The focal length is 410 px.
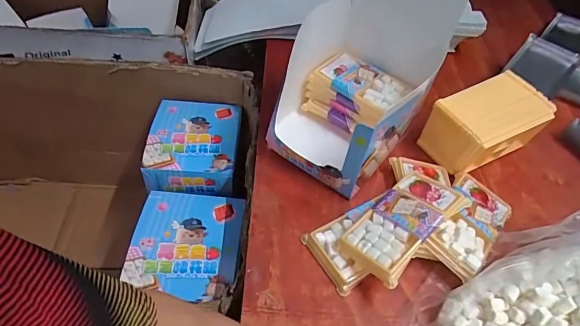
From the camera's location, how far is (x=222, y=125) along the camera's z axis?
69.7 cm

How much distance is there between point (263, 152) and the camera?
0.552 metres

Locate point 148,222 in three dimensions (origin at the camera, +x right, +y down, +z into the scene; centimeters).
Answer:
(-19.8, 8.3, 57.0)

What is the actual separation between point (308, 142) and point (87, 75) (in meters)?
0.414

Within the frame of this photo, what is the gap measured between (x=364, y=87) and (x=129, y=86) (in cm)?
43.2

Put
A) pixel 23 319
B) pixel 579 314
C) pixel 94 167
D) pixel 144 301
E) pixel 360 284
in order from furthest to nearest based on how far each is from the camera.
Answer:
pixel 94 167, pixel 360 284, pixel 579 314, pixel 144 301, pixel 23 319

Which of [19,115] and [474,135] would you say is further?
[19,115]

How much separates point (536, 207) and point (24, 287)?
55.6 centimetres

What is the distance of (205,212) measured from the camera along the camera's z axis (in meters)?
0.590

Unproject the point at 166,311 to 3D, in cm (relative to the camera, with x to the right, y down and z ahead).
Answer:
(-9.5, 11.4, 31.2)

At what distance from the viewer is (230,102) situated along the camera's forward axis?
2.450ft

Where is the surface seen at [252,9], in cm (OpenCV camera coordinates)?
(-7.6, -30.9, 81.8)

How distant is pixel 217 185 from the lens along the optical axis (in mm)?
659

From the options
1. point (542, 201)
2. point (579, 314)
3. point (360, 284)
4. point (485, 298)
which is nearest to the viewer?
point (579, 314)

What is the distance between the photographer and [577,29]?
77.2 cm

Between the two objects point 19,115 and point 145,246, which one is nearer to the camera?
point 145,246

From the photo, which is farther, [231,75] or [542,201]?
[231,75]

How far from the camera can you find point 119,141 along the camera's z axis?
828 millimetres

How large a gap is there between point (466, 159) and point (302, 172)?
0.207m

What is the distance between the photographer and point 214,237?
0.561 m

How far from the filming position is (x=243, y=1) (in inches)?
33.42

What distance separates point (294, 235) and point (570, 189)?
373mm

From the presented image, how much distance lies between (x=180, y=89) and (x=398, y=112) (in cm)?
44.3
